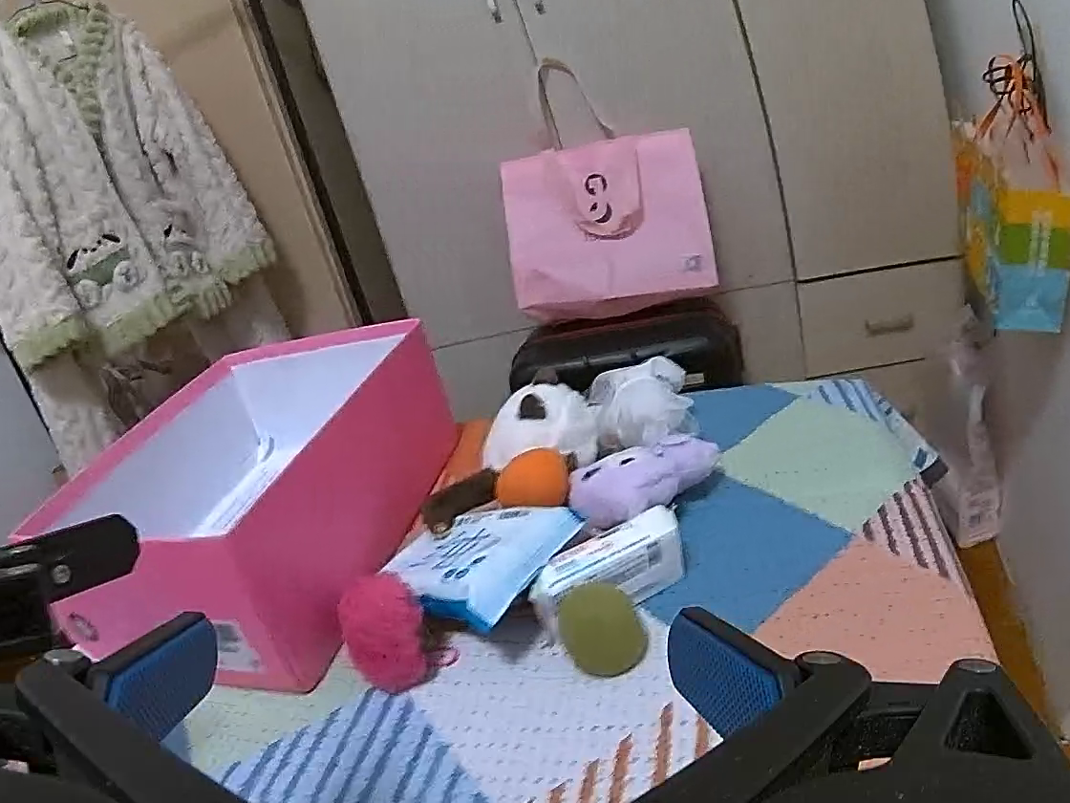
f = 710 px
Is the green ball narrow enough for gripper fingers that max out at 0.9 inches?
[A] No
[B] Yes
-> A
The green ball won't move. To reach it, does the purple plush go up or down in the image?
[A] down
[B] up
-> A
